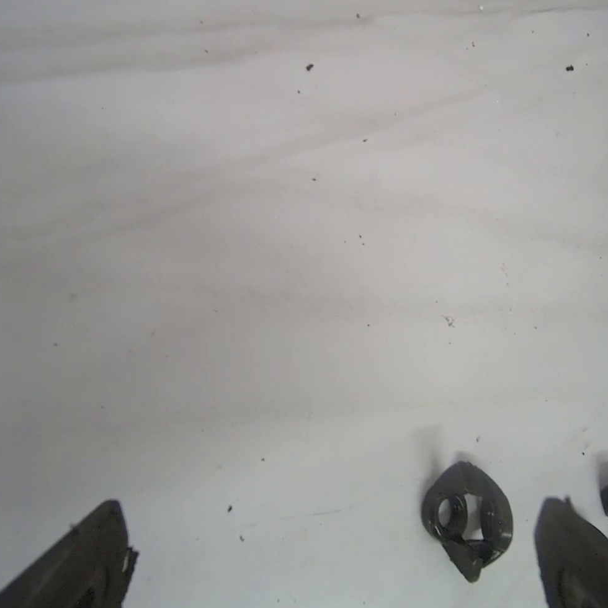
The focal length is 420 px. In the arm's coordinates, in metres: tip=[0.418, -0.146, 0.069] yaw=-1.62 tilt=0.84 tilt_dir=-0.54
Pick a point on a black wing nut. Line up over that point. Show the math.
Black wing nut: at (467, 525)
Where the gripper would land: (258, 482)
Gap right in the image: about 0.092 m
Gap up in the image: about -0.022 m
Image right, in the arm's axes = (cos(yaw), sin(yaw)) = (cos(-1.62), sin(-1.62)) = (-0.049, -0.999)
Image up, in the arm's axes = (-sin(yaw), cos(yaw)) = (0.999, -0.049)
Move = gap right * image right + gap up * image up = 0.092 * (-0.049, -0.999) + (-0.022) * (0.999, -0.049) = (-0.026, -0.091) m
New position = tip + move = (0.418, -0.146) + (-0.026, -0.091) = (0.392, -0.237) m
Length of the move = sqrt((-0.026)^2 + (-0.091)^2) = 0.095 m
Lined up to begin with (within 0.02 m)? 0.095 >= 0.02, so no
